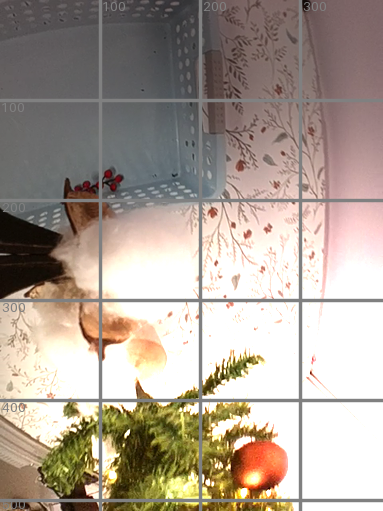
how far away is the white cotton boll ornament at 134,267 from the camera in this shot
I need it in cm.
The distance between the lens and the white cotton boll ornament at 134,267 is 9.6cm.
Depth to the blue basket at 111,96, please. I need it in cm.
From the lens, the blue basket at 111,96 is about 24.5cm away.
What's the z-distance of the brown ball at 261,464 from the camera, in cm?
The depth of the brown ball at 261,464 is 15.8cm.
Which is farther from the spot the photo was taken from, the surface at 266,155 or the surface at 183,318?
Comparing how far the surface at 266,155 and the surface at 183,318 are from the camera, the farther is the surface at 183,318.
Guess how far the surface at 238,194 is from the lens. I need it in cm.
From the lens, the surface at 238,194 is about 36.9cm away.
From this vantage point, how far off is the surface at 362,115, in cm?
The surface at 362,115 sits 32.8cm from the camera.
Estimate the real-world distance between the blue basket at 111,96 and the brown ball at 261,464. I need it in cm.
The estimated distance from the brown ball at 261,464 to the blue basket at 111,96 is 36.3cm.
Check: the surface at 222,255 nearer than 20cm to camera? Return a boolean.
false
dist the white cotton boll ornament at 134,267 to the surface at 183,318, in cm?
The straight-line distance between the white cotton boll ornament at 134,267 and the surface at 183,318 is 34.0cm.
